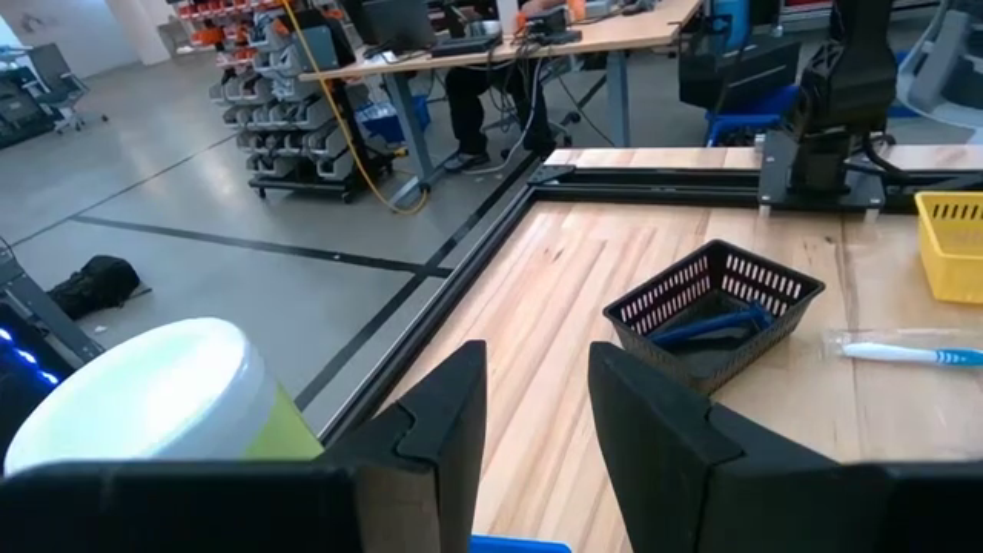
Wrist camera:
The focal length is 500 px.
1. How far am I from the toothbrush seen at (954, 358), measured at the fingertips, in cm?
44cm.
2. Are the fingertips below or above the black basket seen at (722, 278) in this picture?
Below.
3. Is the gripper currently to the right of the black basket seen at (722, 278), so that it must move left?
No.
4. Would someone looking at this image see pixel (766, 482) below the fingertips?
Yes.
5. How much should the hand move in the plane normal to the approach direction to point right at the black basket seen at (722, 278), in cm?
Right: 22cm; down: 11cm.
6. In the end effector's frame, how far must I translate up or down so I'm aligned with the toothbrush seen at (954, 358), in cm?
Down: 13cm.
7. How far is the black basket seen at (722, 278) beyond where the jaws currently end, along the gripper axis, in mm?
376mm.
